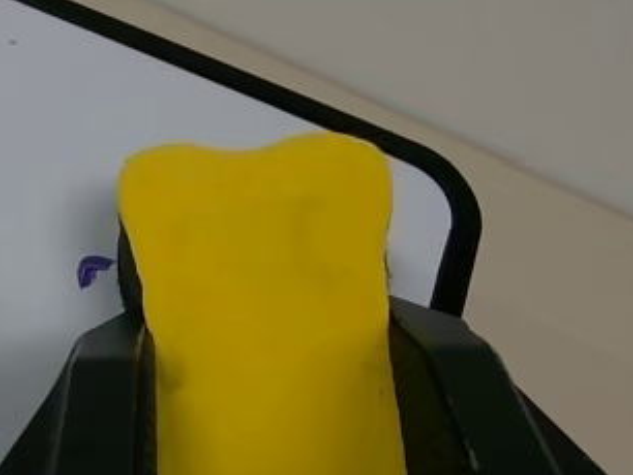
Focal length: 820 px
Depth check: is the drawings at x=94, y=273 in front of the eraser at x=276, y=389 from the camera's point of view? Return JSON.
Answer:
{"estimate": false}
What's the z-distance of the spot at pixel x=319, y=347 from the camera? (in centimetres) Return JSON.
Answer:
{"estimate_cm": 9.2}
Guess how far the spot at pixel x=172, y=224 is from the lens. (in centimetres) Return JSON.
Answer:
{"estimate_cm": 9.7}
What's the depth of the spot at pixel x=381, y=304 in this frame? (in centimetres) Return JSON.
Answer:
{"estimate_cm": 9.6}
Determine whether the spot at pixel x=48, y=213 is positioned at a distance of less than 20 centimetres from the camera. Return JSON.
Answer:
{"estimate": true}
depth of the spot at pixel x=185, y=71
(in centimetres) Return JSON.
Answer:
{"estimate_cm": 14.3}
